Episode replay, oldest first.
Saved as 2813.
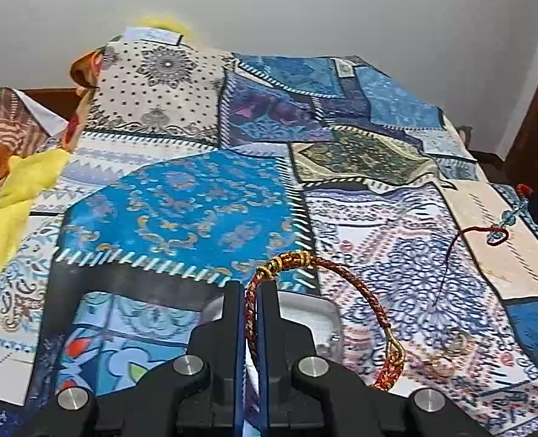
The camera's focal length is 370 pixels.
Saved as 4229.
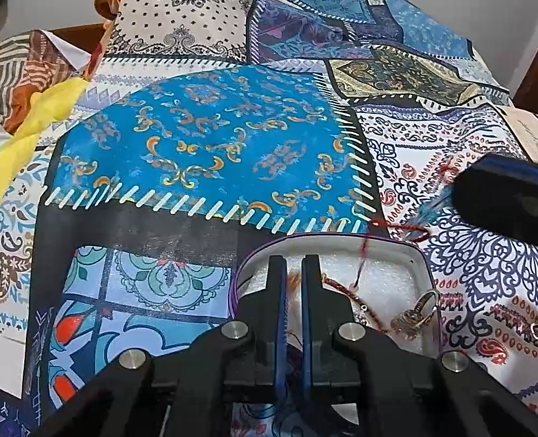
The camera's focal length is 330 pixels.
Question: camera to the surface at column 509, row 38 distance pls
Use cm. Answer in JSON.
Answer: {"result_cm": 141.1}

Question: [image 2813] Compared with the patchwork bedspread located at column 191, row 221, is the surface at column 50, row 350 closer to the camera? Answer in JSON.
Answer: {"result": true}

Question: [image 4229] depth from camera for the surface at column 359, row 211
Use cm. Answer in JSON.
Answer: {"result_cm": 21.6}

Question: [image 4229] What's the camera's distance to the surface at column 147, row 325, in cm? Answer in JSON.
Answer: {"result_cm": 14.7}

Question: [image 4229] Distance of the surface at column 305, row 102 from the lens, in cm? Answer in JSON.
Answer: {"result_cm": 29.1}

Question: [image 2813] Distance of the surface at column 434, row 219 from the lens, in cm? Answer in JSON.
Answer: {"result_cm": 35.1}

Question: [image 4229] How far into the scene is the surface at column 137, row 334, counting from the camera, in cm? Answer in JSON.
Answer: {"result_cm": 14.3}

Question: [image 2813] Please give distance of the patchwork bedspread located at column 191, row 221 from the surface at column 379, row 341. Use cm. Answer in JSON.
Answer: {"result_cm": 19.4}

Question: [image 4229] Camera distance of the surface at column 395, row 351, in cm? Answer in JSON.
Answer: {"result_cm": 7.2}

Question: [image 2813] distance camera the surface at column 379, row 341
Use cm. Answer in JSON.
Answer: {"result_cm": 24.5}

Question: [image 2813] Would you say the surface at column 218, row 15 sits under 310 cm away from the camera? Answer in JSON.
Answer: {"result": true}

